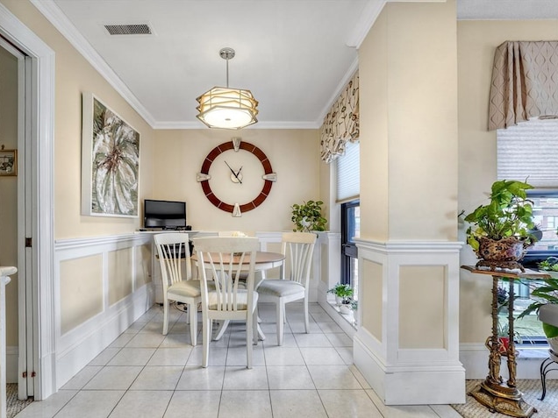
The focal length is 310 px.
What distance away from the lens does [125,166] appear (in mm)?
3342

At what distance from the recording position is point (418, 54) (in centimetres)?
197

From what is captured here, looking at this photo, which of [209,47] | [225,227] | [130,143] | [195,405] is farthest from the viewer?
[225,227]

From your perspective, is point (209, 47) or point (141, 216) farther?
point (141, 216)

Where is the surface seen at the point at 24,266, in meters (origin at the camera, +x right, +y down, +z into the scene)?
(-1.63, 0.37, 1.97)

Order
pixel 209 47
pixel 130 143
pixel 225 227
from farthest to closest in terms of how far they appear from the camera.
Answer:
pixel 225 227
pixel 130 143
pixel 209 47

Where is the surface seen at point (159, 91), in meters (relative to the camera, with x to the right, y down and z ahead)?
(-1.32, -1.30, 3.41)

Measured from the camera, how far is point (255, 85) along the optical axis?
327 cm

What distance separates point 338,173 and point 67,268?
2.99 m

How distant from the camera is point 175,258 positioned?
128 inches

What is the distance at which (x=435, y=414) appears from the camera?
5.96 feet

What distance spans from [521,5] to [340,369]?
2.83m

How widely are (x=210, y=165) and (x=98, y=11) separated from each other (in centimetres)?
246

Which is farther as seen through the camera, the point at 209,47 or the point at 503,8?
the point at 209,47

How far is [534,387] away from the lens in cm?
207

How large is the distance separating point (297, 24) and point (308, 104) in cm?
156

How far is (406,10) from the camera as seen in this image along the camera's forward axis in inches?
77.3

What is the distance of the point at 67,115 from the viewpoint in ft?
7.56

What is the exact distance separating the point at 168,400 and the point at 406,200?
77.1 inches

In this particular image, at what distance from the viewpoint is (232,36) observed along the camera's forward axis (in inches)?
94.9

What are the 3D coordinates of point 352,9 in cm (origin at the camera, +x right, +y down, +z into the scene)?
(50, -136, 211)

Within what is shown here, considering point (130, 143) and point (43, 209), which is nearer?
point (43, 209)

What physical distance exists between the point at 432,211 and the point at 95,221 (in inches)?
106
